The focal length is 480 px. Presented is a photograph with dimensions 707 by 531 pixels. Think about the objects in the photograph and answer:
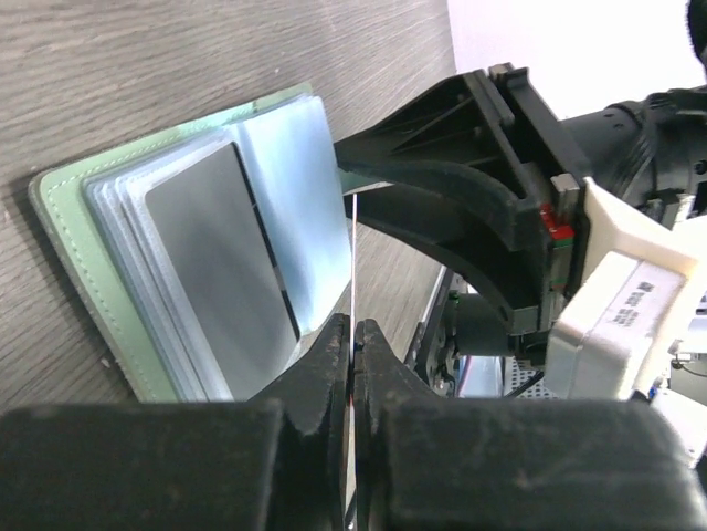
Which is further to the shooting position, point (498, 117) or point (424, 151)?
point (424, 151)

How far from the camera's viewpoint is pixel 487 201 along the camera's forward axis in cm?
18.0

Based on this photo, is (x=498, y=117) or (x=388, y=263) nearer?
(x=498, y=117)

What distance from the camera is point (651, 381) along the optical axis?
0.14 metres

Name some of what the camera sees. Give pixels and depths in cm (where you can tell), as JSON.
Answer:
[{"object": "credit card", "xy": [354, 260]}, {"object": "card holder", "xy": [72, 227], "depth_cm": 11.9}]

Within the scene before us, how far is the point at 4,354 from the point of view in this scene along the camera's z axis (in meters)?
0.11

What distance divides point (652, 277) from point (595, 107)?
56.3 cm

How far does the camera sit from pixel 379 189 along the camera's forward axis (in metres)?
0.26

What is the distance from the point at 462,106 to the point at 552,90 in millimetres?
476

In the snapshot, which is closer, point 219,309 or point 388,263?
point 219,309

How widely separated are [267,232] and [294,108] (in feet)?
0.20

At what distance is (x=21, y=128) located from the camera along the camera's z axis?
0.370 feet

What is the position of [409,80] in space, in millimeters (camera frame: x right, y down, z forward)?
(49, -162, 417)

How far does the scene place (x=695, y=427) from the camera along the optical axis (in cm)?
15.1

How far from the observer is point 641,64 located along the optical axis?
1.868 ft

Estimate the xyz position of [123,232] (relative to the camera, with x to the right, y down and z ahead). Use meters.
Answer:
(-0.062, -0.009, 0.128)

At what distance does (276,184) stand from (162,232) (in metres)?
0.06

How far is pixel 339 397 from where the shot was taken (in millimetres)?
84
